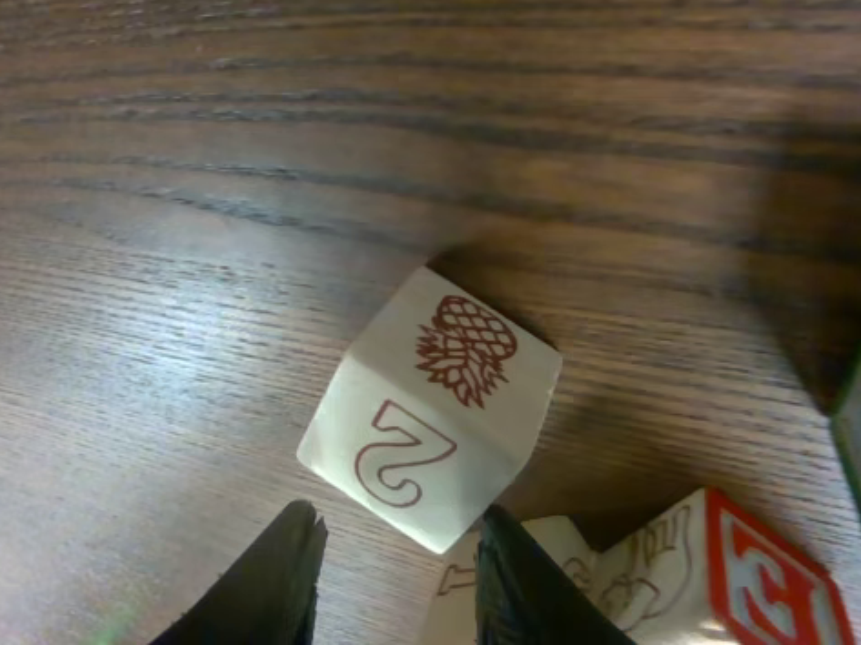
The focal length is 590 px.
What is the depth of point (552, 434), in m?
0.11
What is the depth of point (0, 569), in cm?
26.1
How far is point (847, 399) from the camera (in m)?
0.09
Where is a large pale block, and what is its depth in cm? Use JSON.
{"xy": [428, 418], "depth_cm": 8.8}
